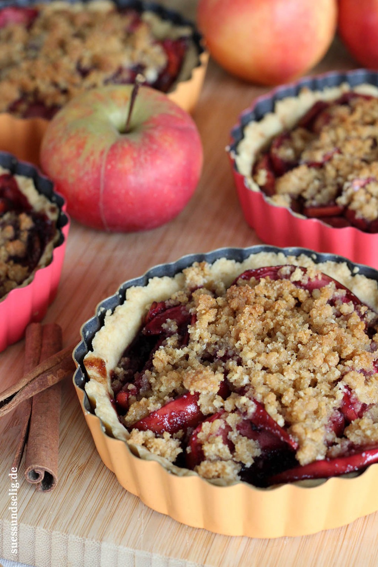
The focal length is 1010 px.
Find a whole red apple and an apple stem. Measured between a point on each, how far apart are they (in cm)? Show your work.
Whole red apple: at (123, 159), depth: about 44.0 cm
Apple stem: at (133, 98), depth: about 44.4 cm
Gap across the image: about 2.7 cm
Depth gap = 44.4 - 44.0 = 0.4 cm
Distance = sqrt(gap across the image^2 + depth gap^2) = sqrt(2.7^2 + 0.4^2) = 2.7 cm
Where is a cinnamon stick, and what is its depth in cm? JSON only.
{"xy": [45, 422], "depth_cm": 37.8}
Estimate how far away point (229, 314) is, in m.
0.38
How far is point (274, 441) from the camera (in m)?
0.35
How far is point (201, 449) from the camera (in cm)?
34.5
